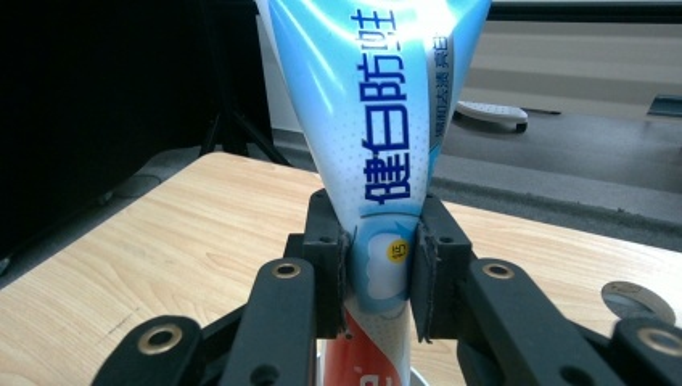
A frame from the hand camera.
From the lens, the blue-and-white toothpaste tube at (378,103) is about 7.7 centimetres away.
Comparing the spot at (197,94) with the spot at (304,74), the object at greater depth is the spot at (197,94).
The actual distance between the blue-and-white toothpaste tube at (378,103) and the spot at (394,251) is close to 3.5 centimetres.
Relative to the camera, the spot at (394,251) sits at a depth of 8.5 centimetres.
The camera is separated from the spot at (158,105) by 136.0 centimetres.
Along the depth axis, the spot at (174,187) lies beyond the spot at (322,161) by 39.8 centimetres.
